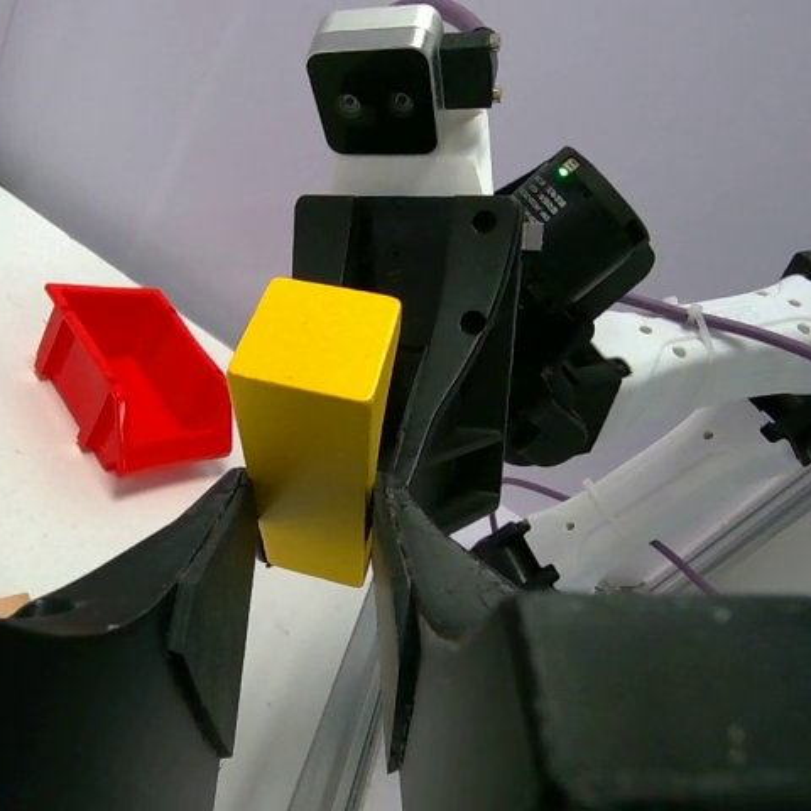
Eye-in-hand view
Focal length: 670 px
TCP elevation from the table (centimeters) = 32.9
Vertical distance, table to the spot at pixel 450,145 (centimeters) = 38.8
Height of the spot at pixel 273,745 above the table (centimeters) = 0.0
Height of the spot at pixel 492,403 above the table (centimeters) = 33.8
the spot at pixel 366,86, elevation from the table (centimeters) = 38.9
